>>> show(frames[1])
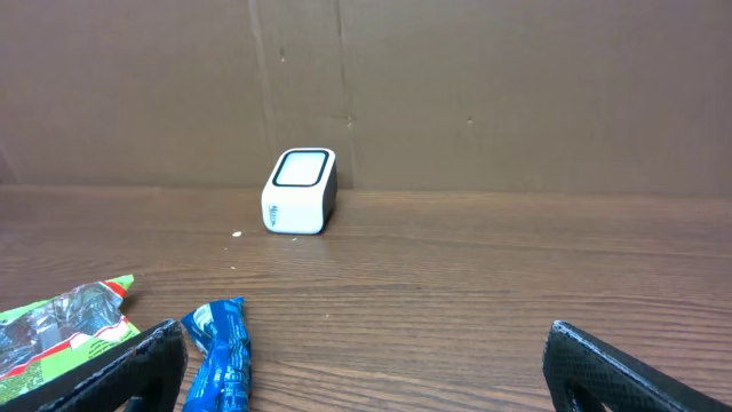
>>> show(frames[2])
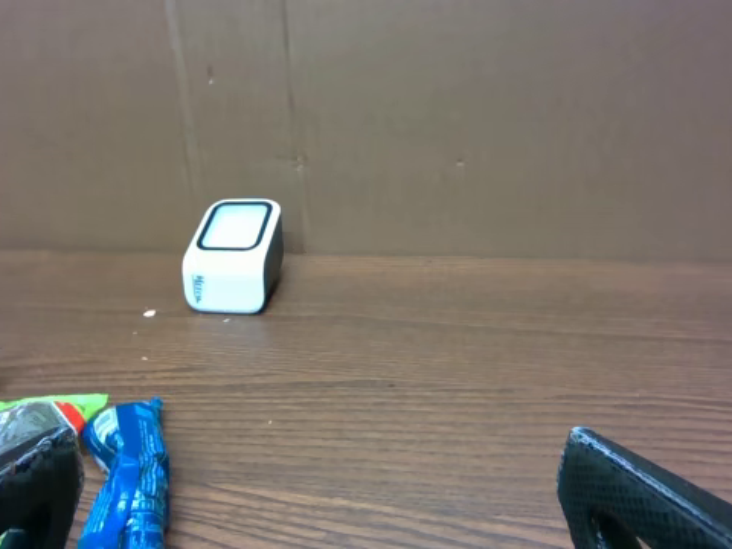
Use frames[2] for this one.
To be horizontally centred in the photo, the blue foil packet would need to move right.
